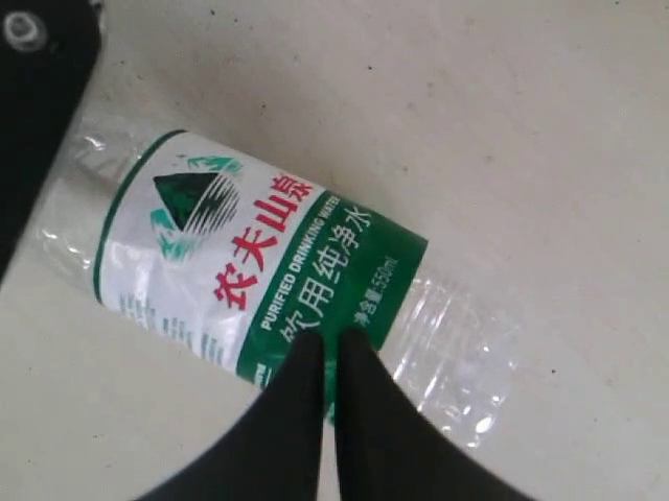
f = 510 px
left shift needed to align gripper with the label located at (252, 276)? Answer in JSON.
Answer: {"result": true}
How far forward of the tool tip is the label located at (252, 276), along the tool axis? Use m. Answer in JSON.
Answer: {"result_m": 0.05}
